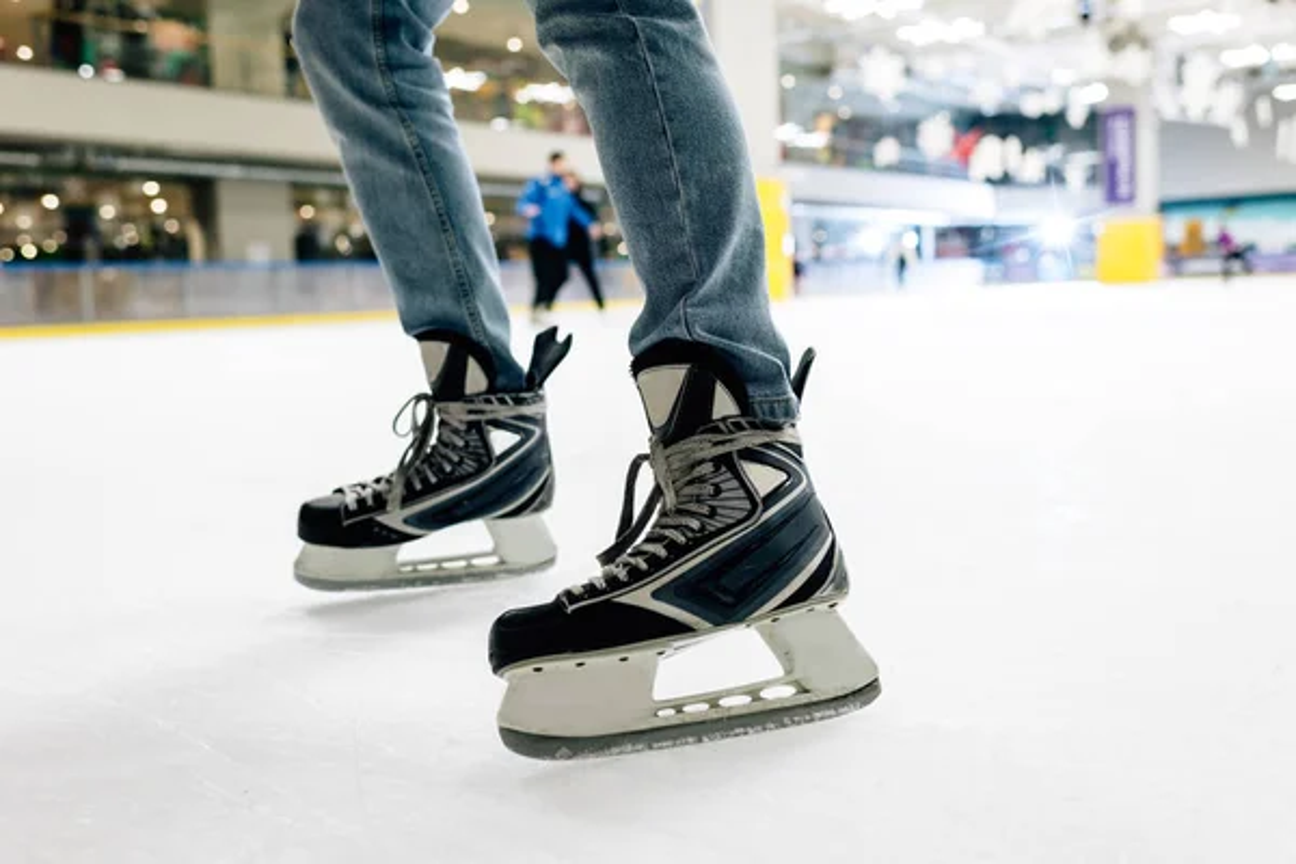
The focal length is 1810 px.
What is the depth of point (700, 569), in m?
1.340
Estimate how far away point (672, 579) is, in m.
1.333
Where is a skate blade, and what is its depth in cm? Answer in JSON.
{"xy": [690, 733], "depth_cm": 130.6}
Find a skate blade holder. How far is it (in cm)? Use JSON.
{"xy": [711, 716], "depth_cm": 131.7}
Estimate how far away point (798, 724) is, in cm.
134.0
